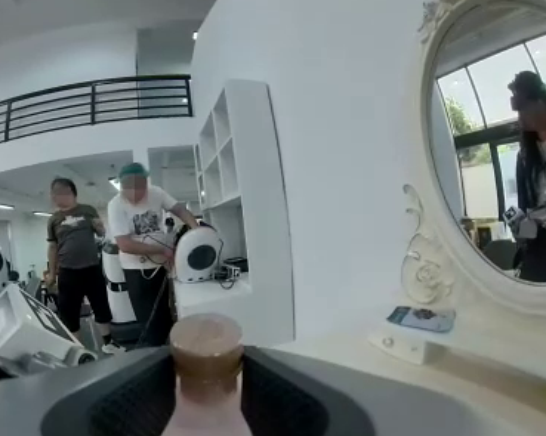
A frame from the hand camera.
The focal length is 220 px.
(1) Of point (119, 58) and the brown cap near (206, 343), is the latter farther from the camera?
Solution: No.
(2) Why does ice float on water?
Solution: Ice floats because it is less dense than liquid water.
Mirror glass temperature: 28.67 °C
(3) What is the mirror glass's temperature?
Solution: 28.67 °C
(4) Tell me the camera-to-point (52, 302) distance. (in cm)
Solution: Its depth is about 141 cm.
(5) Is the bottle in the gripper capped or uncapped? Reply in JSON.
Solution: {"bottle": "capped"}
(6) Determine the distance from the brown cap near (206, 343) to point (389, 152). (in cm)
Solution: About 69 cm apart.
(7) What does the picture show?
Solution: A bright white room seen from behind a dark gripper, with two people standing by equipment on the left, white shelves in the middle and an ornate mirror on the right.
